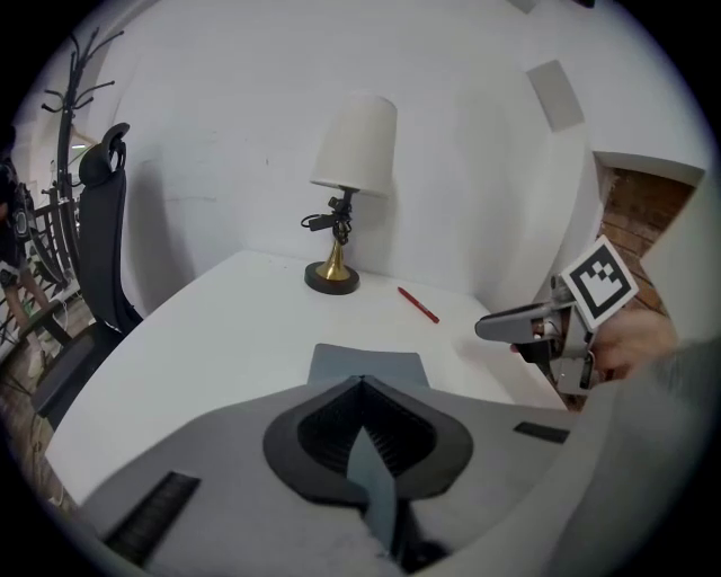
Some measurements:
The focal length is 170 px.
(1) Tell me how far into the scene point (x=281, y=372) sits, measured from the camera. [inches] Round it.
Solution: 7 inches
(2) Can you tell how far point (x=390, y=239) is from the camera? [inches] Round it.
Solution: 19 inches
(3) Give me the direct distance from the lamp @ (x=338, y=203) to point (x=390, y=239). [inches] Round it.
Solution: 8 inches
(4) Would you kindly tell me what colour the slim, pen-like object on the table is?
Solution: Red
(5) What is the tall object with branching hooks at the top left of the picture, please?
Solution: A coat stand
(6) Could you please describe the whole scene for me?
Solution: A white table stands against a pale wall, with a lamp and a slim red pen-like object on it. A black office chair and a coat stand are on the left, and a hand on the right is by a grey device with a black-and-white square marker. Parts of the gripper fill the bottom of the picture.
(7) between the lamp @ (x=338, y=203) and point (x=377, y=239) which is further from camera
Solution: point (x=377, y=239)
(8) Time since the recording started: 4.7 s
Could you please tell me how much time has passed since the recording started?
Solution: It has been 4.7 seconds since the recording started.
